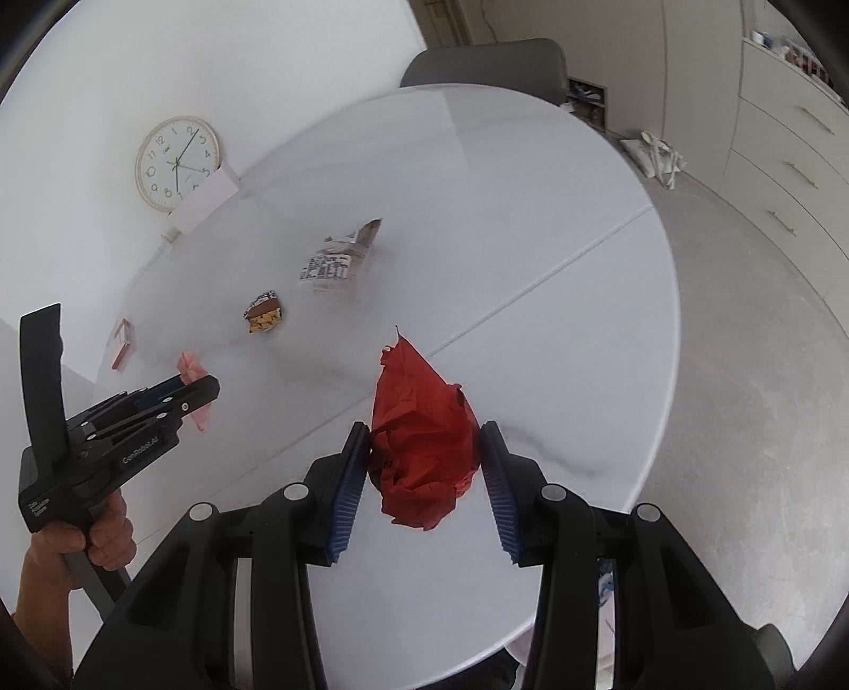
Input: Judging by the image, how wide do you think the red paper @ (425, 458) is? A rough figure will do.
Output: 4 centimetres
Input: Depth estimate for the red paper @ (425, 458), please.
Options: 11 centimetres | 16 centimetres
Output: 11 centimetres
